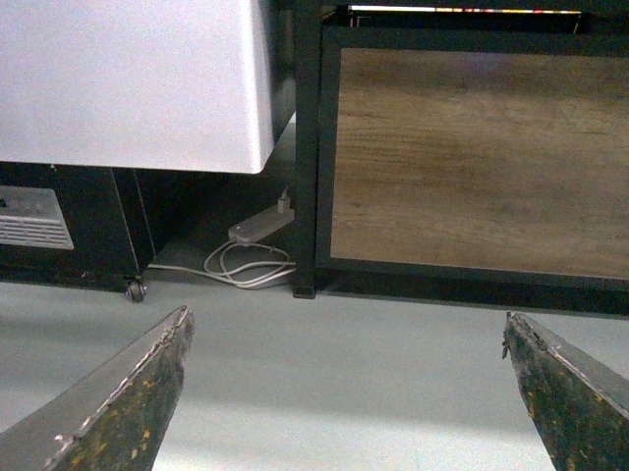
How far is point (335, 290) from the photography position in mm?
881

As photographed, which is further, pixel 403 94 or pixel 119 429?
pixel 403 94

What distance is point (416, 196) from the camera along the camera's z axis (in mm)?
739

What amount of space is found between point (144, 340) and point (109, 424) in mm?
19

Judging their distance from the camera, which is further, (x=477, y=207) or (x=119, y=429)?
(x=477, y=207)

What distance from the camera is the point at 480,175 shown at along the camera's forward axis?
2.310 feet

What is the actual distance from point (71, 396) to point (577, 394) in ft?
0.307

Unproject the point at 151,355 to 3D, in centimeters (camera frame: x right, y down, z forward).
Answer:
(-3.2, 2.3, 7.8)

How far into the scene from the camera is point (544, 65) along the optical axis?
0.604 m

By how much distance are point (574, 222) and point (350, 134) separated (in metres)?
0.456

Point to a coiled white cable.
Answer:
(245, 263)

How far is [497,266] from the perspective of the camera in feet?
2.612

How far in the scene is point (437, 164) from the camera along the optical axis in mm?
702

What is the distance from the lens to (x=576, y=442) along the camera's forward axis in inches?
3.00

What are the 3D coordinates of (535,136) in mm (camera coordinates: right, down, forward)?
(375, -175, 660)

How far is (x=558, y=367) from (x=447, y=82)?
0.641 meters

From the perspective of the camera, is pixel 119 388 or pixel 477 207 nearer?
pixel 119 388

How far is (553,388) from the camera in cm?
8.2
